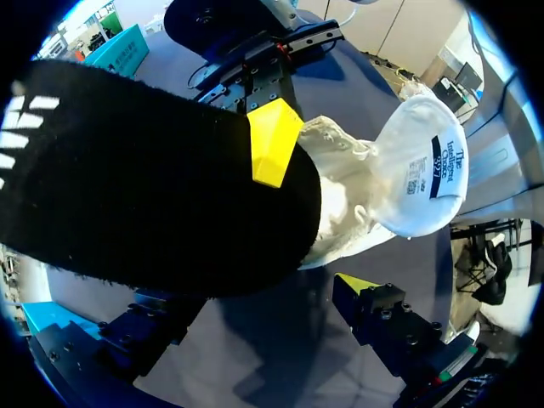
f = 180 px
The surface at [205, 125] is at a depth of 0.060 m.
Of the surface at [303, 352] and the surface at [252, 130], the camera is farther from the surface at [303, 352].
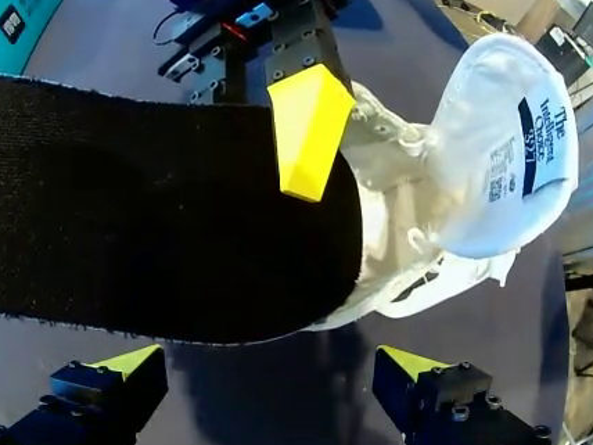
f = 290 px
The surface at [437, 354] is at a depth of 0.196 m.
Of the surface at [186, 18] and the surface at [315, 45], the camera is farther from the surface at [186, 18].
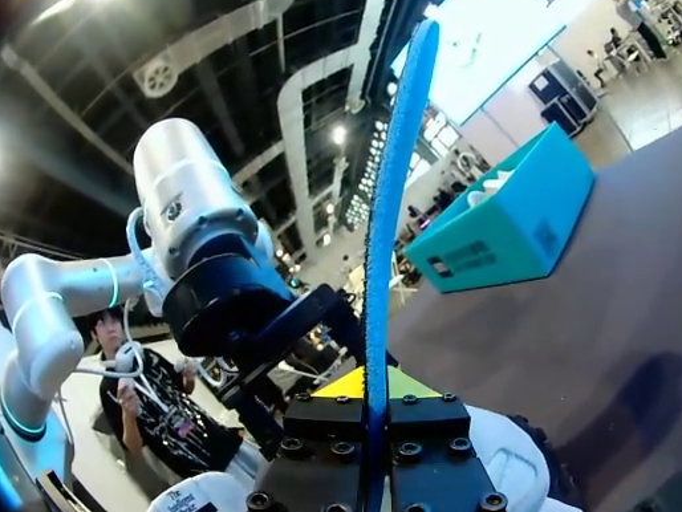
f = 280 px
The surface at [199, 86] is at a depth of 3.817 m.
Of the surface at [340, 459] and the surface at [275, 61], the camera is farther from the surface at [275, 61].
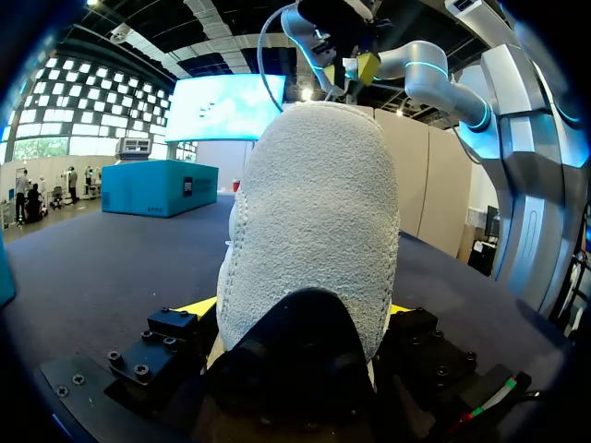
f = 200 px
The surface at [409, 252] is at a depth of 0.326 m.
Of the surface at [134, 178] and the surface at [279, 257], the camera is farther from the surface at [134, 178].
